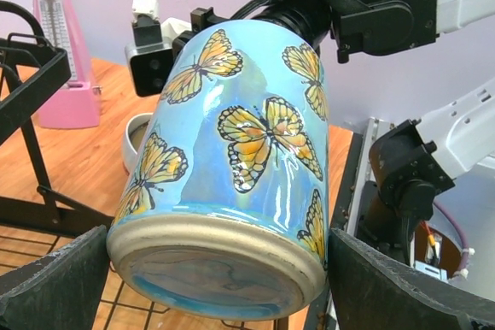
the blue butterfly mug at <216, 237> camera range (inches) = 4.4
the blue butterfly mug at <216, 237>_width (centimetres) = 7.4
